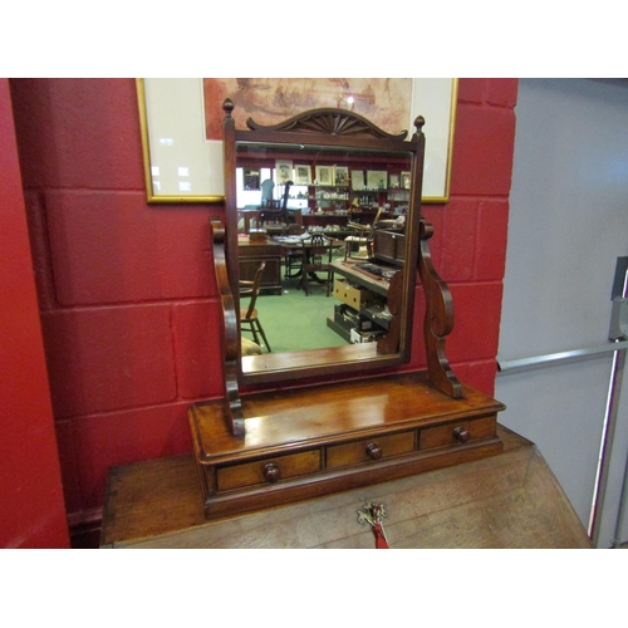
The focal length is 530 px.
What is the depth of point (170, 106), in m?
0.983
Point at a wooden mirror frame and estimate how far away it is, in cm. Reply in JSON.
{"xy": [415, 259], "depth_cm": 116.9}
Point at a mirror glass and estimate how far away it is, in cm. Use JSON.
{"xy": [328, 273], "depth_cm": 117.6}
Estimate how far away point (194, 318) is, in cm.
107.6
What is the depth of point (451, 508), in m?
1.010
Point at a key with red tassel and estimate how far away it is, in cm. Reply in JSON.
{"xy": [374, 521], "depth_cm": 95.1}
